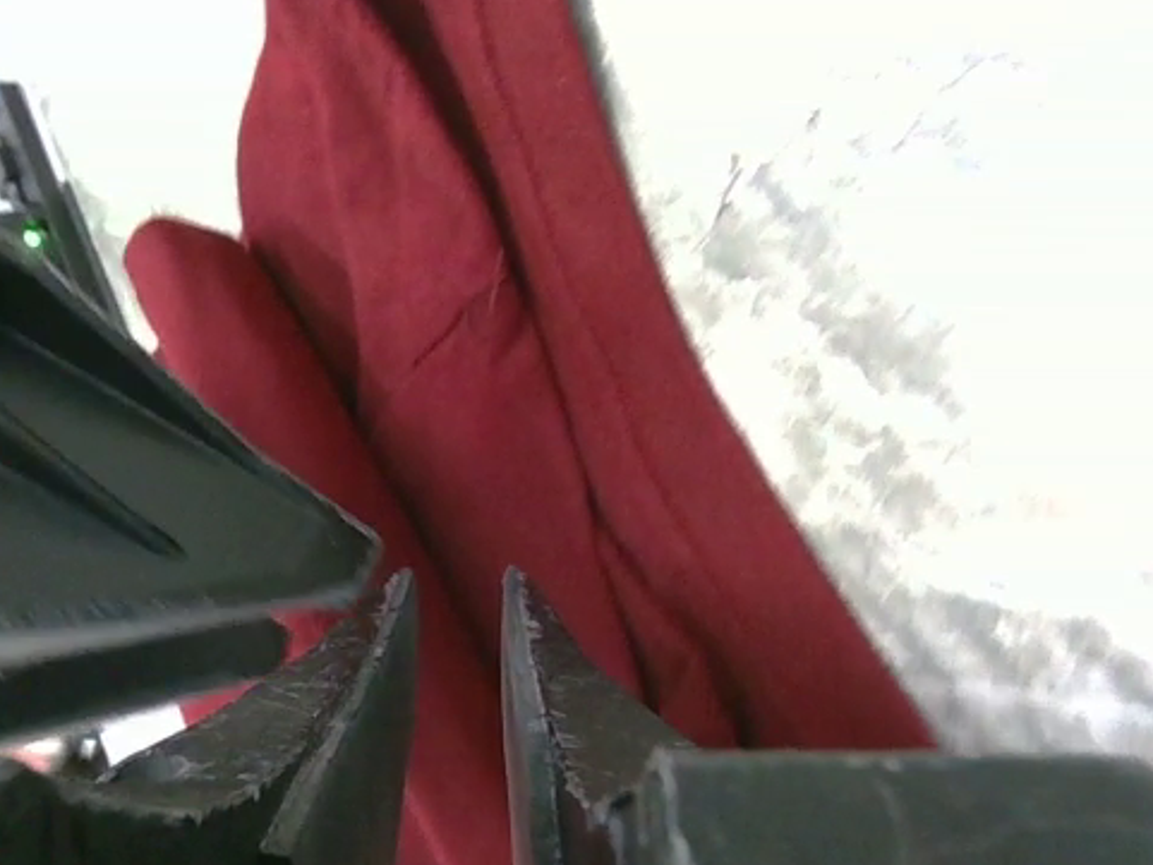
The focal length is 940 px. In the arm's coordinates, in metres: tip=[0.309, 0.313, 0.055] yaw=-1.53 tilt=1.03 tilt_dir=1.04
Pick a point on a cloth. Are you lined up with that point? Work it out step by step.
Cloth: pixel (437, 327)
Spot straight below the gripper: (622, 538)
Offset right in the image ≈ -0.045 m
Offset up in the image ≈ 0.031 m
Image right, in the arm's axes = (cos(yaw), sin(yaw)) = (cos(-1.53), sin(-1.53)) = (0.041, -0.999)
Image up, in the arm's axes = (-sin(yaw), cos(yaw)) = (0.999, 0.041)
Move = offset right × image right + offset up × image up = -0.045 × (0.041, -0.999) + 0.031 × (0.999, 0.041) = (0.029, 0.046) m
Target = tip + move = (0.309, 0.313) + (0.029, 0.046) = (0.338, 0.359) m
Length of the move = √(0.029² + 0.046²) = 0.054 m
Lined up (within 0.02 m)? 0.054 ≥ 0.02, so no
